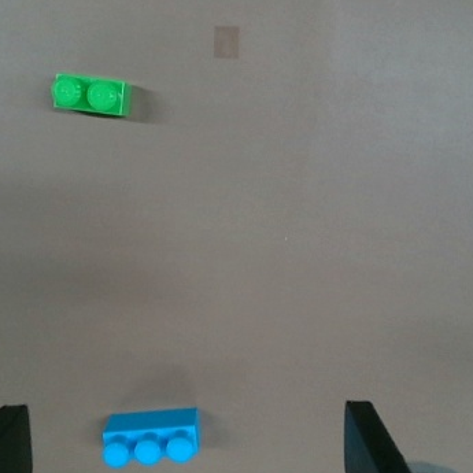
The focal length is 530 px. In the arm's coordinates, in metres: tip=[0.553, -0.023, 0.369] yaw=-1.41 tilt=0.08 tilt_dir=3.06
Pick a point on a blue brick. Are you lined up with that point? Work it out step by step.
Blue brick: pixel (147, 438)
Spot straight below the gripper: (220, 211)
Offset right in the image: about -0.077 m
Offset up in the image: about -0.224 m
Image right, in the arm's axes = (cos(yaw), sin(yaw)) = (cos(-1.41), sin(-1.41)) = (0.160, -0.987)
Image up, in the arm's axes = (-sin(yaw), cos(yaw)) = (0.987, 0.160)
Move = offset right * image right + offset up * image up = -0.077 * (0.160, -0.987) + (-0.224) * (0.987, 0.160) = (-0.233, 0.040) m
New position = tip + move = (0.553, -0.023) + (-0.233, 0.040) = (0.320, 0.017) m
Distance to move = sqrt((-0.233)^2 + 0.040^2) = 0.236 m
Lined up (within 0.02 m)? 0.236 >= 0.02, so no
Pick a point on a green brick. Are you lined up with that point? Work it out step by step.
Green brick: pixel (92, 95)
Spot straight below the gripper: (220, 211)
Offset right in the image: about -0.111 m
Offset up in the image: about 0.114 m
Image right, in the arm's axes = (cos(yaw), sin(yaw)) = (cos(-1.41), sin(-1.41)) = (0.160, -0.987)
Image up, in the arm's axes = (-sin(yaw), cos(yaw)) = (0.987, 0.160)
Move = offset right * image right + offset up * image up = -0.111 * (0.160, -0.987) + 0.114 * (0.987, 0.160) = (0.095, 0.128) m
New position = tip + move = (0.553, -0.023) + (0.095, 0.128) = (0.648, 0.105) m
Distance to move = sqrt(0.095^2 + 0.128^2) = 0.159 m
Lined up (within 0.02 m)? 0.159 >= 0.02, so no
